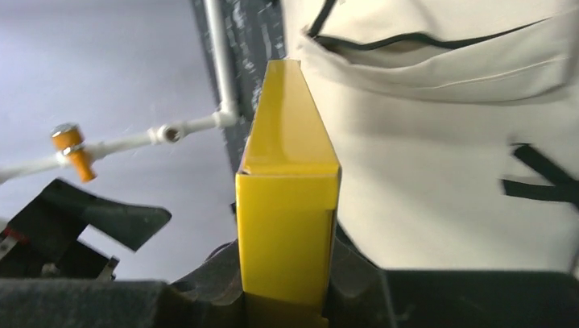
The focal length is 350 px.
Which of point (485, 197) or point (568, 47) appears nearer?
point (568, 47)

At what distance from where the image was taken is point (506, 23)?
0.166m

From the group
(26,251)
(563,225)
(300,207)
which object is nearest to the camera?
(300,207)

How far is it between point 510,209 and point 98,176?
0.805 metres

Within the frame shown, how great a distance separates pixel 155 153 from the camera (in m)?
0.831

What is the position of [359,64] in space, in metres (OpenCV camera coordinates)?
(0.047, -0.066, 0.234)

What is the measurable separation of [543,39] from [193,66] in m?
0.808

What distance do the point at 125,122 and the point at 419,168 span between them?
72.9cm

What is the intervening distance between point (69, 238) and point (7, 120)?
555 mm

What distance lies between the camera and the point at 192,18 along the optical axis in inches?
33.53

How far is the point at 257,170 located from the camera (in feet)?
0.222

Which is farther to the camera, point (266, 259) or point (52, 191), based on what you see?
point (52, 191)

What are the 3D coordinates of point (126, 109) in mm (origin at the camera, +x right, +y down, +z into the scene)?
(-372, -125, 801)

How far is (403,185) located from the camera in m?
0.271

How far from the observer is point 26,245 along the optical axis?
29.7 cm

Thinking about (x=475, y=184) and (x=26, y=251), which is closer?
(x=475, y=184)

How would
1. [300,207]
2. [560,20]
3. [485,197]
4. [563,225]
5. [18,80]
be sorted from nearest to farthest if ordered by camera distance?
[300,207] → [560,20] → [563,225] → [485,197] → [18,80]

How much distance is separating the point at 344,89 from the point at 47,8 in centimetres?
73.4

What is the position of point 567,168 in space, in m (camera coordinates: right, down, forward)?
(0.142, 0.002, 0.175)

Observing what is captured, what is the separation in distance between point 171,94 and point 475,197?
2.507ft

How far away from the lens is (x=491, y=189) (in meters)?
0.209

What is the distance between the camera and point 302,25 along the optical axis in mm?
324

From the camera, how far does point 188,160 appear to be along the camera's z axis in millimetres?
868
